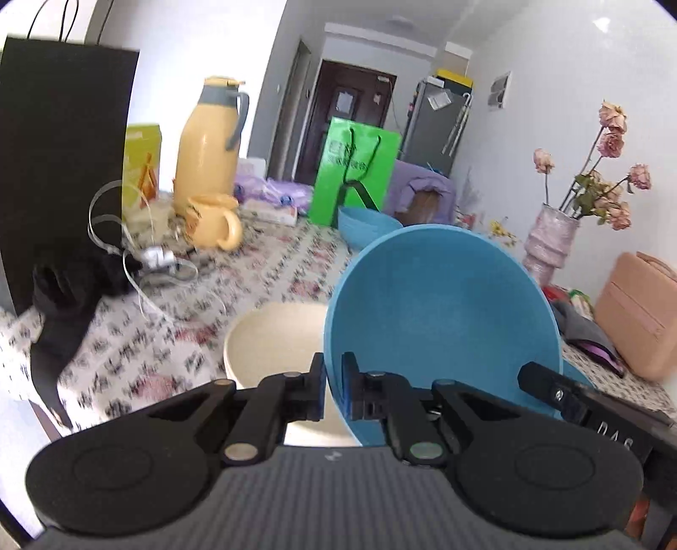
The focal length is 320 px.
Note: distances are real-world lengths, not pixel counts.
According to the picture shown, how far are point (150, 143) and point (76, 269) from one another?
1.186 feet

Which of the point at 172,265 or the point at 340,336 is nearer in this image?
the point at 340,336

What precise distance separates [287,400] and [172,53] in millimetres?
3442

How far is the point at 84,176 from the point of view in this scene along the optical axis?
0.295 metres

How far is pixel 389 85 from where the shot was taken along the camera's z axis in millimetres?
4041

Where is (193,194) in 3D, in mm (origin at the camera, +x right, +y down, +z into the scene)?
(-284, -176, 574)

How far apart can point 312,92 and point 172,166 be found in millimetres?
2549

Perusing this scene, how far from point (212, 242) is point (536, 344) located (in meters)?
0.477

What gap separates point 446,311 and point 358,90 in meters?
4.899

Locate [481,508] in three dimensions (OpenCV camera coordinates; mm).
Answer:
(25, 38, 39)

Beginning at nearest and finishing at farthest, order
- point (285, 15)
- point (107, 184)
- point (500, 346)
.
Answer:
point (500, 346), point (107, 184), point (285, 15)

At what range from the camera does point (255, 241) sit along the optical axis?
0.575 meters

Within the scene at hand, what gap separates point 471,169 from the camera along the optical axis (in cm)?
233.7

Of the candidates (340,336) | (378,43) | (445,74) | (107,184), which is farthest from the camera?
(378,43)

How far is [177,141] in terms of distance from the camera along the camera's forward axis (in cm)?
257.1

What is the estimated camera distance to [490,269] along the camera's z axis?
7.28 inches

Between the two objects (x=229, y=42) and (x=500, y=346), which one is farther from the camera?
(x=229, y=42)

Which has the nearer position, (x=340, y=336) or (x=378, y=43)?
(x=340, y=336)

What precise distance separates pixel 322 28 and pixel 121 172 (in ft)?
14.787

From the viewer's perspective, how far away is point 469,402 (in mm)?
84

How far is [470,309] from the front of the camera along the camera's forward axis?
199mm

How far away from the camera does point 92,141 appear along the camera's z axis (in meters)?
0.287

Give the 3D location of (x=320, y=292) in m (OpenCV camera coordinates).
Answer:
(-0.020, 0.015, 0.464)
